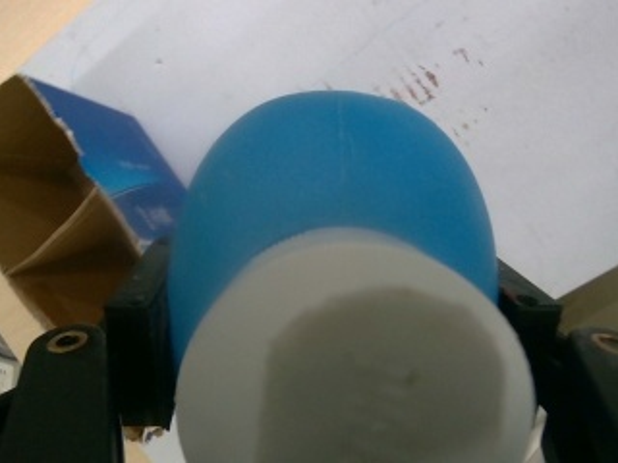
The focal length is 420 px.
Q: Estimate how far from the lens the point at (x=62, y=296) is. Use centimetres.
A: 31.1 cm
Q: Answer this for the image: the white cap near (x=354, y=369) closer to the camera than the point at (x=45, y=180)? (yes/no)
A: yes
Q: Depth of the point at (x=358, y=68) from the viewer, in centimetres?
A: 40.3 cm
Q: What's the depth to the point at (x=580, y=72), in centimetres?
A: 39.3 cm
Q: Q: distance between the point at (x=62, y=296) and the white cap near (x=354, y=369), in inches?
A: 12.8 in
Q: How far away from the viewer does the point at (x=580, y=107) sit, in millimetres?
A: 397 mm
